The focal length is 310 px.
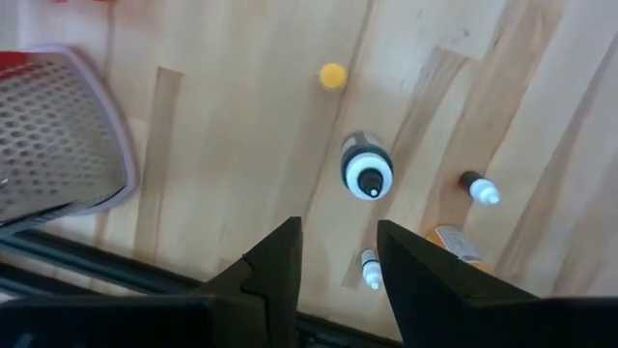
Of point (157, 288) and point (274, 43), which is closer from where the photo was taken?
point (274, 43)

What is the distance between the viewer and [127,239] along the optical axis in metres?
0.325

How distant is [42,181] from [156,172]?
91 mm

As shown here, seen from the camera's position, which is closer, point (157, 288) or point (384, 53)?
point (384, 53)

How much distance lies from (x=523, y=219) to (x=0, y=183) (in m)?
0.402

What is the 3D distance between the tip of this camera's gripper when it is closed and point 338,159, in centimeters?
17.6

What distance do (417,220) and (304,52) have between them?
181 millimetres

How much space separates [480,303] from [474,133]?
24.5 centimetres

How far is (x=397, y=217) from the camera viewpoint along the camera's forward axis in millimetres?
291

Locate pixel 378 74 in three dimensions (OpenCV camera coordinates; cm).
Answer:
(5.5, -8.5, 26.0)

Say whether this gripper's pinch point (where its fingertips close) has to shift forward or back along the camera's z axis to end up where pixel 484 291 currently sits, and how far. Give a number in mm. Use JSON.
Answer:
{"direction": "back", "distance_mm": 50}

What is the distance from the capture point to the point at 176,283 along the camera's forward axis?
0.322m

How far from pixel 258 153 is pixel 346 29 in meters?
0.129

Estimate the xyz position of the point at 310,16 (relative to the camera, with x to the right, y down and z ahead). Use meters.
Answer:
(-0.001, -0.130, 0.253)

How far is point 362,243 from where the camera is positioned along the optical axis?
0.986 feet

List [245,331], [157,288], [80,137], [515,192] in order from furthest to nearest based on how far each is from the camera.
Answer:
1. [157,288]
2. [515,192]
3. [80,137]
4. [245,331]

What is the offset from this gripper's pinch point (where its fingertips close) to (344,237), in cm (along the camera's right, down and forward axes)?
(2.1, 3.9, 19.1)

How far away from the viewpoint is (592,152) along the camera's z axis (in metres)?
0.260

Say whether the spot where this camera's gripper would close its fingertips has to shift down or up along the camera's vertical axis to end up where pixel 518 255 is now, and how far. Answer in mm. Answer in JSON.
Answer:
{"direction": "down", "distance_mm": 54}

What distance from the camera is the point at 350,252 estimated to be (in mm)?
305

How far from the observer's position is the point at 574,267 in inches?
11.33

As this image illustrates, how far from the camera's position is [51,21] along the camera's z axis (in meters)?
0.273

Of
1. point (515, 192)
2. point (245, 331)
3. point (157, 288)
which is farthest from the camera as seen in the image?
point (157, 288)

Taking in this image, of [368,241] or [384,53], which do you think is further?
[368,241]

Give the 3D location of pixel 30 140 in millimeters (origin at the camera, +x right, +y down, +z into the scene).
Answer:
(-198, -26, 218)

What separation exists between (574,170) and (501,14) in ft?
0.479

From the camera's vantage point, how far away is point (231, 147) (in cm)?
28.9
